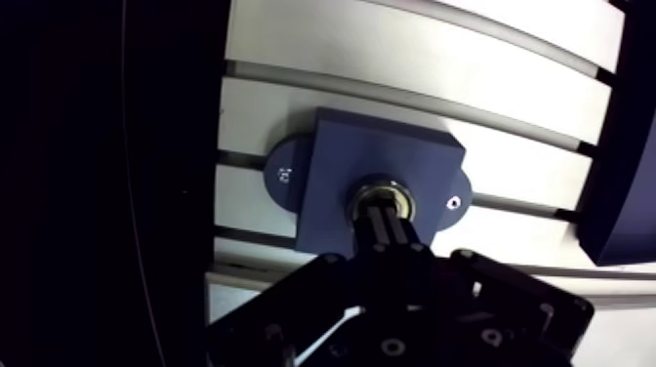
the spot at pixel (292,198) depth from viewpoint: 202 millimeters
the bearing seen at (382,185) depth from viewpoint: 177 millimeters
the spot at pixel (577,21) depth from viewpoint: 161 millimeters
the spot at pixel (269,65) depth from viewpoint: 187 millimeters
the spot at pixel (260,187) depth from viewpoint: 213 millimeters
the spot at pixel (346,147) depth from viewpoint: 175 millimeters
